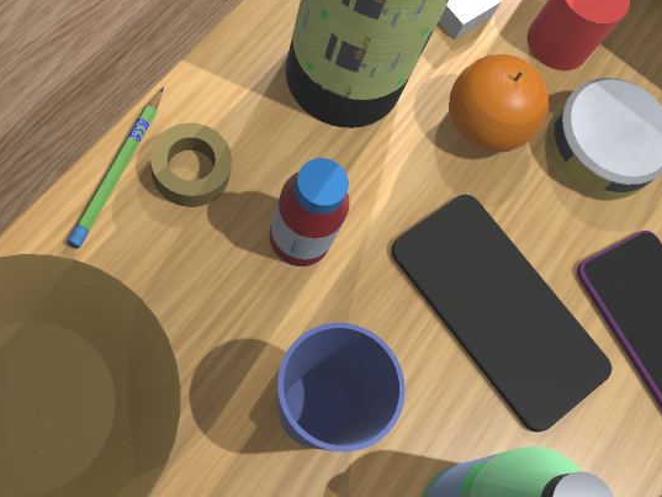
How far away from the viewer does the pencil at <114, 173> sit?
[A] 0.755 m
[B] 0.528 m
B

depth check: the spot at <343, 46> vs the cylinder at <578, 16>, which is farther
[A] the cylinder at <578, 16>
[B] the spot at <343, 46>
A

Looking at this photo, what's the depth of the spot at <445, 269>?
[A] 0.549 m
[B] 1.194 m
A

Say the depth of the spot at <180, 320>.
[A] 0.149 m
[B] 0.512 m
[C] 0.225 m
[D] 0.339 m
B

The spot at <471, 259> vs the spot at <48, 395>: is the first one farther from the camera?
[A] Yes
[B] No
A

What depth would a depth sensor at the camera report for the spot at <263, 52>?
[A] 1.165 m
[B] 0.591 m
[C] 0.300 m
B

